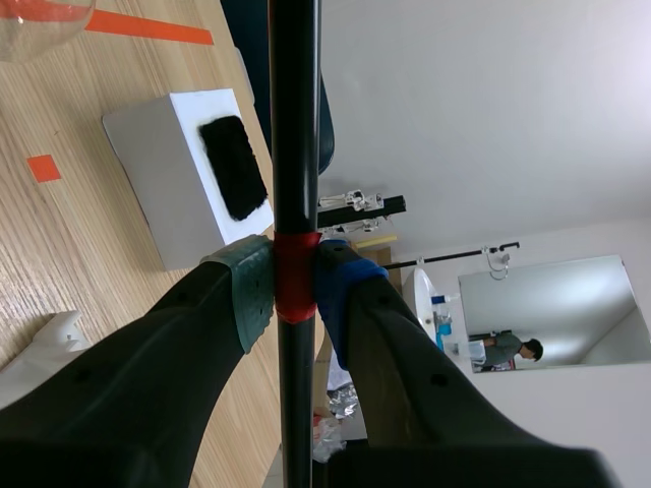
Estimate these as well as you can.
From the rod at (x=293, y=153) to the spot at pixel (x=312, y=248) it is 0.03 m.
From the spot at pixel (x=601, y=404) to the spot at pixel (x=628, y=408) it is 0.13 m.
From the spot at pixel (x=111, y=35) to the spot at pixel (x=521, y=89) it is 1.65 m.
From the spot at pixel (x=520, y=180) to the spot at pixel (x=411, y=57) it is 1.05 m.
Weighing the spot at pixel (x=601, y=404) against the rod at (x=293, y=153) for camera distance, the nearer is the rod at (x=293, y=153).
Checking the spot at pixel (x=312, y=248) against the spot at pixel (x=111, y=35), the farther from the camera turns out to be the spot at pixel (x=111, y=35).
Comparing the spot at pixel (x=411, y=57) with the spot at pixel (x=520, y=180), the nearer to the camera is the spot at pixel (x=411, y=57).
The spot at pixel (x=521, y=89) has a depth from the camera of 1.63 m.
